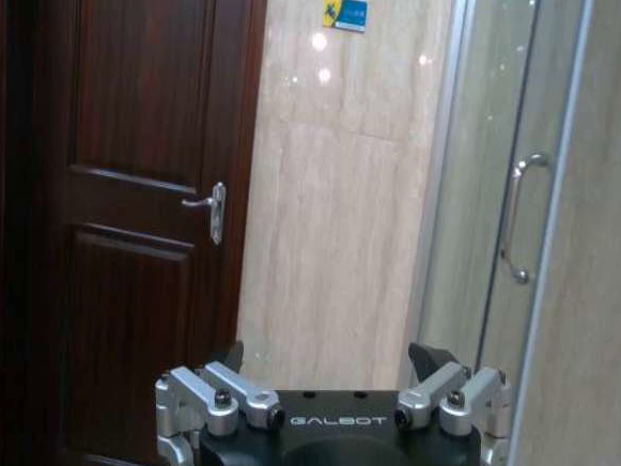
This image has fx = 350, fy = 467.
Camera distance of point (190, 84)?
about 1092 mm
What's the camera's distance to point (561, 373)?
about 1094 mm
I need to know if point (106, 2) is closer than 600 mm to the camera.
nope
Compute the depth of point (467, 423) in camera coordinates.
about 129 mm
